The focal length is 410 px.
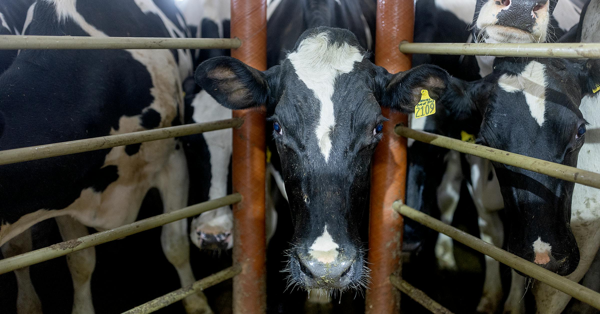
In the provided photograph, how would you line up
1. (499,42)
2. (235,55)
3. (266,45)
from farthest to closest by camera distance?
(266,45), (235,55), (499,42)

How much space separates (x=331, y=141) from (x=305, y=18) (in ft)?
4.12

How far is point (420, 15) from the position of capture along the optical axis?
321 centimetres

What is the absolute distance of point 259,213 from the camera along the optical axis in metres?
2.13

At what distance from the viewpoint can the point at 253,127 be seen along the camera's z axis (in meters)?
2.08

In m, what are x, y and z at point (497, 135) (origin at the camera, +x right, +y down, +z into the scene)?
(0.96, -0.11, 2.00)

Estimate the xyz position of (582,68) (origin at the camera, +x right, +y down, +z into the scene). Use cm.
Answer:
(139, -44, 202)

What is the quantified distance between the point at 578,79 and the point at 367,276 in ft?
4.71

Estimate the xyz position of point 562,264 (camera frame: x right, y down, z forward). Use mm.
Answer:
(1133, 463, 1771)

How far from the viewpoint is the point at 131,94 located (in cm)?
265

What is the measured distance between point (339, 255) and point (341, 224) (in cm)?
15

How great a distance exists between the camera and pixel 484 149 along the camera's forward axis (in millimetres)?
1500

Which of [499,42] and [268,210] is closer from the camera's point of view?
[499,42]

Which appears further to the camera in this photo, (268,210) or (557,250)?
(268,210)

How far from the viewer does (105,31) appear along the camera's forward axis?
102 inches

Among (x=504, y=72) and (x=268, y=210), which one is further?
(x=268, y=210)

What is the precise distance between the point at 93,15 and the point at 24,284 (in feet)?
6.12

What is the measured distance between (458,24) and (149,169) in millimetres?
2584

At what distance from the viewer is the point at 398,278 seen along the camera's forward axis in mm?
2064

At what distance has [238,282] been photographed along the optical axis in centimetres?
217

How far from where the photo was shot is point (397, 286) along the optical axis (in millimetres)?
2041

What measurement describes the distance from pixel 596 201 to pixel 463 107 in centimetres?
84

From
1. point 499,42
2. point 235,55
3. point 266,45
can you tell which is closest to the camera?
point 499,42
